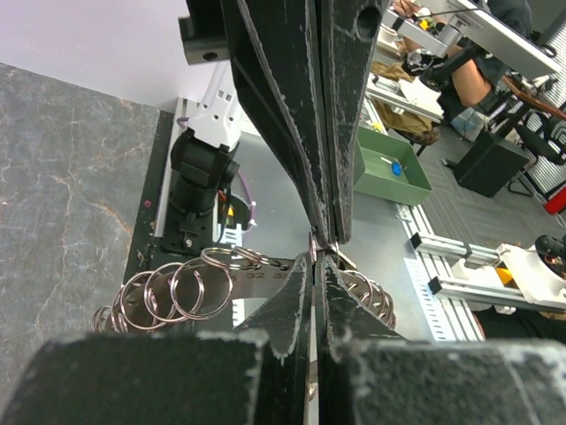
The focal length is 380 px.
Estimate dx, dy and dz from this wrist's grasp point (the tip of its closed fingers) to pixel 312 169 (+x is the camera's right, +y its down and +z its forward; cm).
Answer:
(-0.2, -3.4, -2.0)

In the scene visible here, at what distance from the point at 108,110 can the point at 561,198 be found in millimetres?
4131

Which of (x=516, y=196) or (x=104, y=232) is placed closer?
(x=104, y=232)

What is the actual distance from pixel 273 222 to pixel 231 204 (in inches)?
3.14

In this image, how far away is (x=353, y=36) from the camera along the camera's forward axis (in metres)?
0.11

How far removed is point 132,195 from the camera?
1.962 ft

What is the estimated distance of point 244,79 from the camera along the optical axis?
0.486 ft

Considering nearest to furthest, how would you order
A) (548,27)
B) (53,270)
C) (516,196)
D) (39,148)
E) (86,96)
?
(53,270) < (39,148) < (86,96) < (516,196) < (548,27)

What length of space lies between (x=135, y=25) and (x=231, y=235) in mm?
413

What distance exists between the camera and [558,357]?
3.0 centimetres

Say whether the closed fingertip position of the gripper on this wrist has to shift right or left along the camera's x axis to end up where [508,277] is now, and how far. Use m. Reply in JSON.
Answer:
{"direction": "right", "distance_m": 0.511}

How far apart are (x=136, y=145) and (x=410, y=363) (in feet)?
2.31

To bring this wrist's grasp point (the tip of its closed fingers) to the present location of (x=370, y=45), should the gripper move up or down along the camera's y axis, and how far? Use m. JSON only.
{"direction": "up", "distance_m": 0.070}

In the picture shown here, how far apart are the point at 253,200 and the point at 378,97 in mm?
810

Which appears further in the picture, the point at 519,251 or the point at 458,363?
the point at 519,251

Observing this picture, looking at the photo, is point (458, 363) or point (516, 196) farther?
point (516, 196)

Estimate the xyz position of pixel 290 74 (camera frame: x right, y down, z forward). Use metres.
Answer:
(0.002, -0.041, 0.113)

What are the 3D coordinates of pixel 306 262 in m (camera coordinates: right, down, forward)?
(0.008, 0.017, 0.134)

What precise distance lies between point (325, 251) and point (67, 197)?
0.51 meters

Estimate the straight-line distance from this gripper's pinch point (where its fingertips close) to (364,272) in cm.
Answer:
55.6

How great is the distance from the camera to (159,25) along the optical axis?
69.7 centimetres

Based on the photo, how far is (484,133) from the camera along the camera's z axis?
3.06 meters

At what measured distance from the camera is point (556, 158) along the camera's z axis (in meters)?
3.36

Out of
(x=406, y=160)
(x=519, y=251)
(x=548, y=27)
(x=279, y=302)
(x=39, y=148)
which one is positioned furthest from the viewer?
(x=548, y=27)

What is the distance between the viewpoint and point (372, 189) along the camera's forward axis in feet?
2.75

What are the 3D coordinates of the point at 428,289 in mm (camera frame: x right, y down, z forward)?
(282, 150, 715)

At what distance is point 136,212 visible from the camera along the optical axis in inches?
22.77
